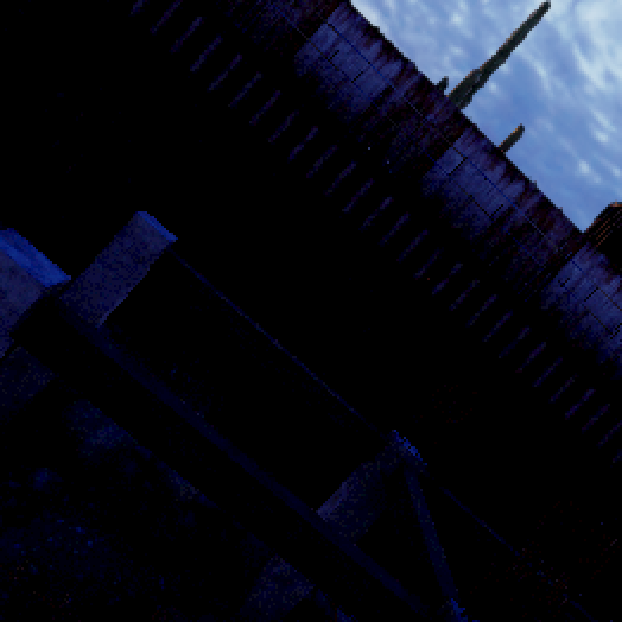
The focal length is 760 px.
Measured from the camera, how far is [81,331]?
6.14m

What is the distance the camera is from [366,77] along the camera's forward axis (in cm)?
1732

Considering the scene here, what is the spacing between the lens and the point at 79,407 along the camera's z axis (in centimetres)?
1210

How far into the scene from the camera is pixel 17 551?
10601 mm

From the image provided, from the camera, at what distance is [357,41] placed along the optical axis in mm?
17212

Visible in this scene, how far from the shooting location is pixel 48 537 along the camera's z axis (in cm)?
1097

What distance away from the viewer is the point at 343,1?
17066 millimetres

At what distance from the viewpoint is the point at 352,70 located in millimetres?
17299

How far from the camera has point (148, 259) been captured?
1088 cm
